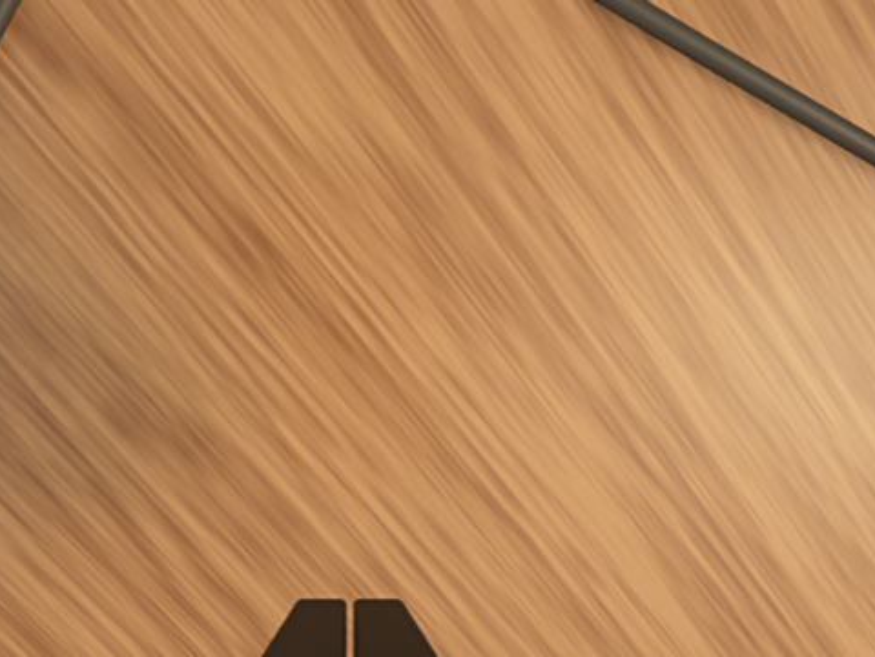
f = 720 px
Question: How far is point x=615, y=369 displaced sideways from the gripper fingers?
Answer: I'd say 0.052m right.

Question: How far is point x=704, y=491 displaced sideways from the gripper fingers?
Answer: I'd say 0.072m right.

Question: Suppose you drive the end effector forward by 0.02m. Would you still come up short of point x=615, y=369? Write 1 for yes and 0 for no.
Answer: 1

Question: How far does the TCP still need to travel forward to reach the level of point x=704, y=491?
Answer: About 0.050m, forward only.

